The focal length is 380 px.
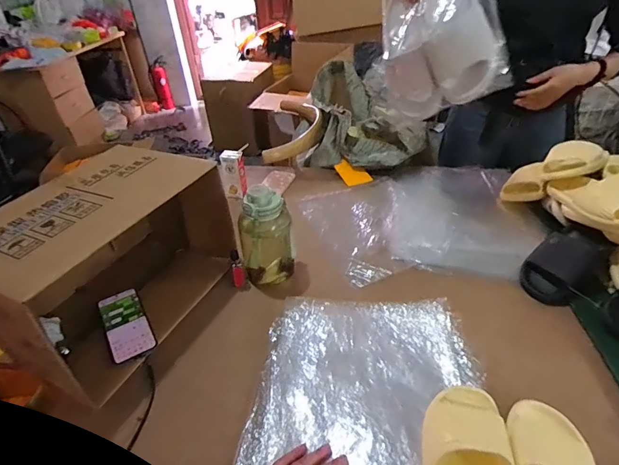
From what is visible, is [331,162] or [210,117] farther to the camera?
[210,117]

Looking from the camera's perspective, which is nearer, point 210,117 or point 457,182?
point 457,182

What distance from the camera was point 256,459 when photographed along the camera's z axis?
545mm

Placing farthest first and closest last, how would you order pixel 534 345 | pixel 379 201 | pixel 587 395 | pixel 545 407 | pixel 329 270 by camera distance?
pixel 379 201 > pixel 329 270 > pixel 534 345 > pixel 587 395 > pixel 545 407

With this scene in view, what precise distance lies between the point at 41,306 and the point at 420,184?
39.24 inches

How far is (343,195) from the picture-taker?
112.1 centimetres

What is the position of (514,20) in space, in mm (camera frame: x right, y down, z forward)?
(578, -600, 1095)

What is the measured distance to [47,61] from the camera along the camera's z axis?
2281 millimetres

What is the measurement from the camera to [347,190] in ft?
3.74

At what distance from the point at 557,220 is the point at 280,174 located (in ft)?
2.49

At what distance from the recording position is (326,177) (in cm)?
121.2

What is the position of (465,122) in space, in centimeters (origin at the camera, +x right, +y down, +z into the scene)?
(49.9, -35.1, 123.5)

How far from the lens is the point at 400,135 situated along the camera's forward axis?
1.15 meters

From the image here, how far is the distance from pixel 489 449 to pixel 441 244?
1.570 ft

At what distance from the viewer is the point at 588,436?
58.0cm

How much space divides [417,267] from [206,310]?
464 mm

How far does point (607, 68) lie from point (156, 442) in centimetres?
138.1

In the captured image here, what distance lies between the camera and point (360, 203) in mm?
1069

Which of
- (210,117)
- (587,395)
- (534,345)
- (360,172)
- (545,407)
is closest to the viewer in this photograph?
(545,407)

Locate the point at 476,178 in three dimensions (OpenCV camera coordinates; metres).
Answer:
(0.493, -0.159, 1.138)

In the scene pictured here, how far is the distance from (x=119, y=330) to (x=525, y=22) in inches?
51.15

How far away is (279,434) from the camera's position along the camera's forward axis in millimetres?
571

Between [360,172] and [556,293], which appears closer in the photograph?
[556,293]
